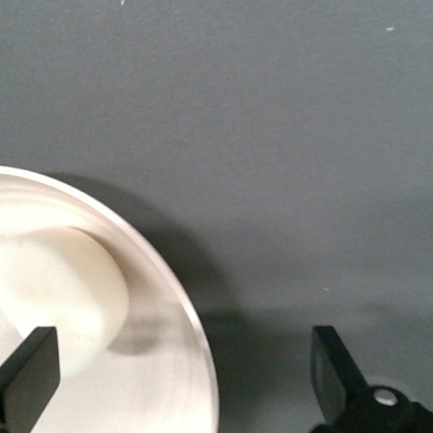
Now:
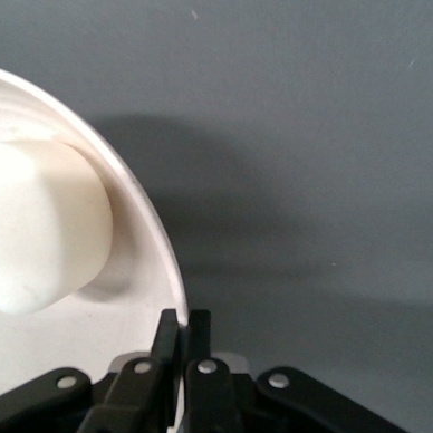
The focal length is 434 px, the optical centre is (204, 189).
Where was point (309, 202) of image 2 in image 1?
[288, 212]
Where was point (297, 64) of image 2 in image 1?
[253, 45]
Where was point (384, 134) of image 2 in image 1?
[369, 119]
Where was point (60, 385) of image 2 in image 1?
on the gripper
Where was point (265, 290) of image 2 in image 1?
[247, 327]
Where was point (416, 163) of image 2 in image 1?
[413, 150]
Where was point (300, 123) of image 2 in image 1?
[265, 116]
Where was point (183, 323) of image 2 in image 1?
on the gripper
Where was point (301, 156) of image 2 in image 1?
[272, 157]
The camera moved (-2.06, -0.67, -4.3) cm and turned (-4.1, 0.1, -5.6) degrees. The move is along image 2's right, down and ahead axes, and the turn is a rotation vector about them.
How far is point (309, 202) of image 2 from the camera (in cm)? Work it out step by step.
Same point in image 1: (288, 212)
Lens distortion: small
Without the rotation = (288, 212) rotated by (4.1, -0.1, 5.6) degrees = (286, 189)
Disparity in x = 286 - 309 = -23 px
Pixels from centre = 286 - 204 = 82 px
Depth = (focal length * move right - pixels from centre * move ahead) / disparity = (434 * (-2.06) - 82 * (-4.3)) / (-23) = (-894.04 - (-352.6)) / (-23) = -541.44 / (-23) = 23.5 cm
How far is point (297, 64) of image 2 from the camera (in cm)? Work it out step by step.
Same point in image 1: (253, 45)
Lens distortion: small
Without the rotation = (253, 45) rotated by (4.1, -0.1, 5.6) degrees = (269, 15)
Disparity in y = 15 - 64 = -49 px
Pixels from centre = 15 - 189 = -174 px
Depth = (focal length * move down - pixels from centre * move ahead) / disparity = (434 * (-0.67) - (-174) * (-4.3)) / (-49) = (-290.78 - 748.2) / (-49) = -1038.98 / (-49) = 21.2 cm
